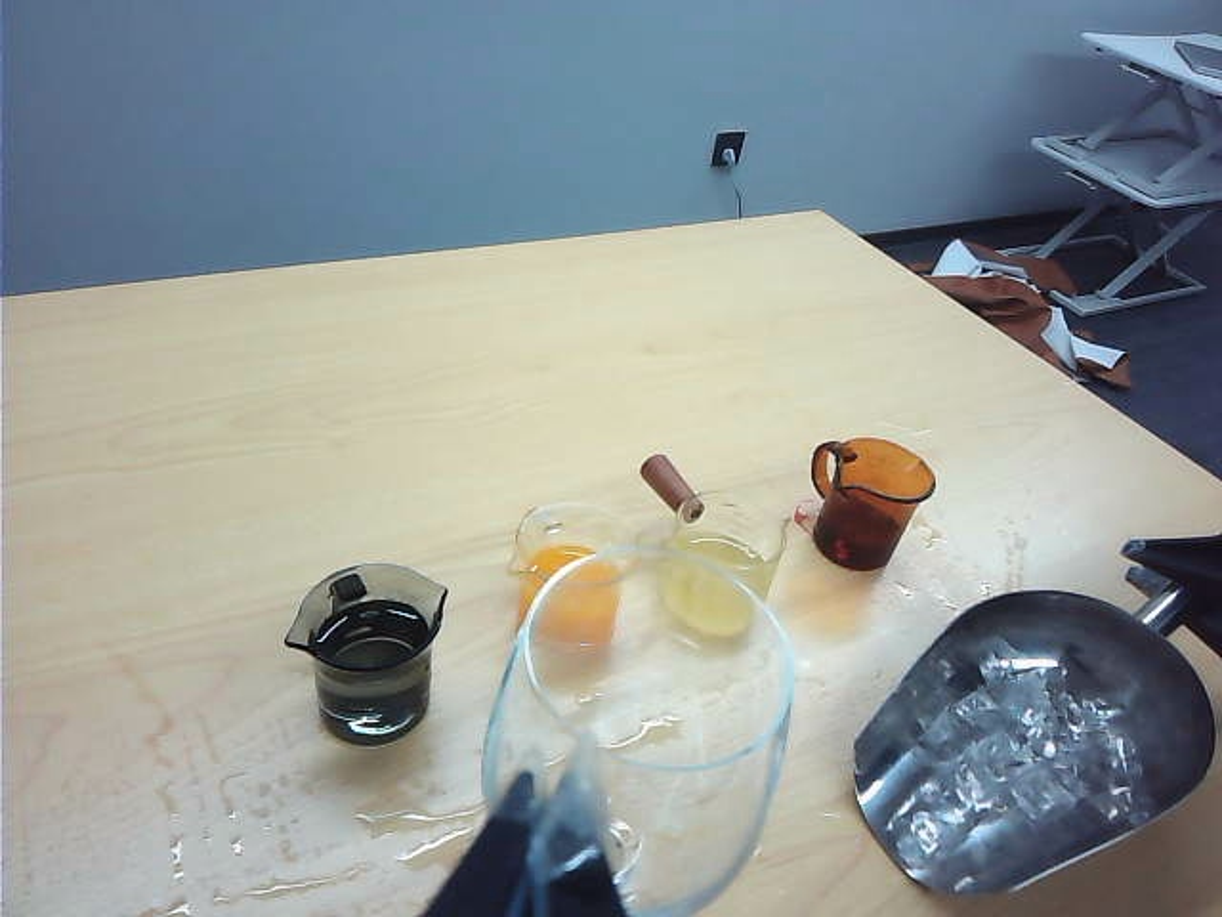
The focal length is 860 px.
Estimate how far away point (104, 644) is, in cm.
40.9
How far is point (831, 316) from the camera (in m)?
0.78
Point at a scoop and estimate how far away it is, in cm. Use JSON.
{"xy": [1051, 726], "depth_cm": 40.8}
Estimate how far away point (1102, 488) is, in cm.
63.7
